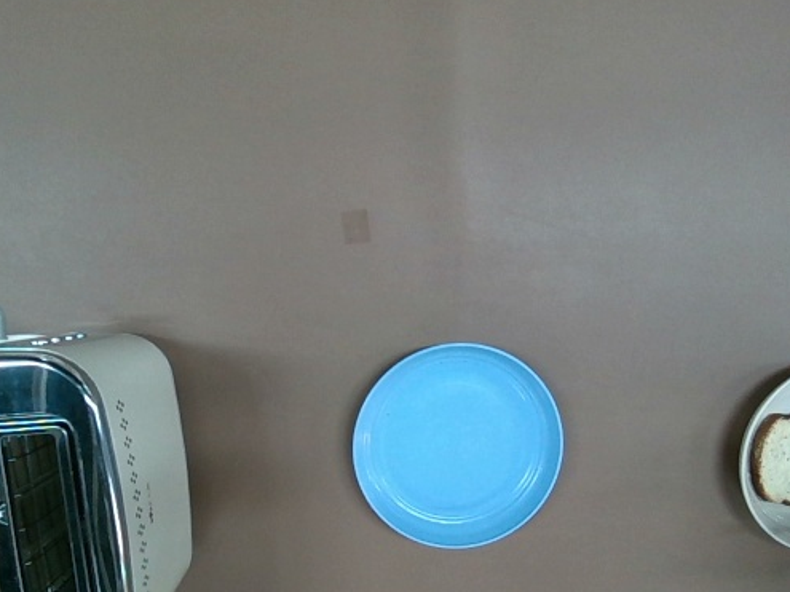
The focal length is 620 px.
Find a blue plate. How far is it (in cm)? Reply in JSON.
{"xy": [458, 434], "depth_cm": 59.3}
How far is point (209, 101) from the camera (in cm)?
54.3
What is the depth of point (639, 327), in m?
0.595
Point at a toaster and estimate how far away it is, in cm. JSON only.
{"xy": [64, 418], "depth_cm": 39.8}
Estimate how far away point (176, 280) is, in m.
0.565
